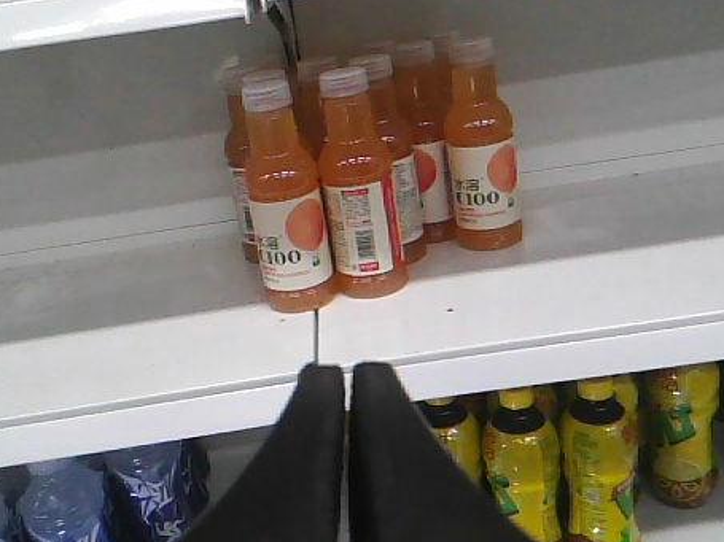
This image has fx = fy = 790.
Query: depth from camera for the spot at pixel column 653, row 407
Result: around 791 millimetres
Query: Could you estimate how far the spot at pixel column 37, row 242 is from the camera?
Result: around 890 millimetres
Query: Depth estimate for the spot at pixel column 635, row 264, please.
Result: around 681 millimetres
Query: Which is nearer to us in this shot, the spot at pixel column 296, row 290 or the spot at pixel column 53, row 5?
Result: the spot at pixel column 53, row 5
